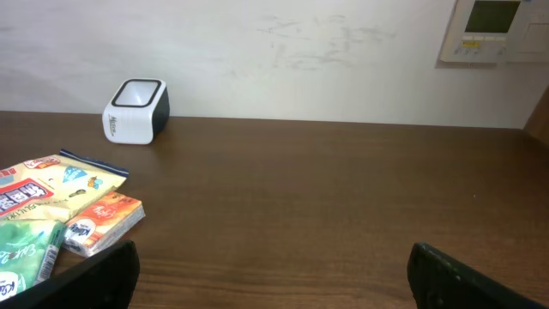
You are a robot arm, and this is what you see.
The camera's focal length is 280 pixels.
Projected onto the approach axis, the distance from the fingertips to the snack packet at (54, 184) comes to 23.3 centimeters.
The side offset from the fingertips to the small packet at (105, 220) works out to 18.1 centimeters to the left.
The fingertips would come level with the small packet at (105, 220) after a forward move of 16.9 centimeters.
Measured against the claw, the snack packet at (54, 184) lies left.
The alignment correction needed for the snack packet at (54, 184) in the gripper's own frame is 28.2 centimeters to the left and 11.2 centimeters down.
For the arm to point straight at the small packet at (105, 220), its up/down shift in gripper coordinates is 11.9 centimeters down.
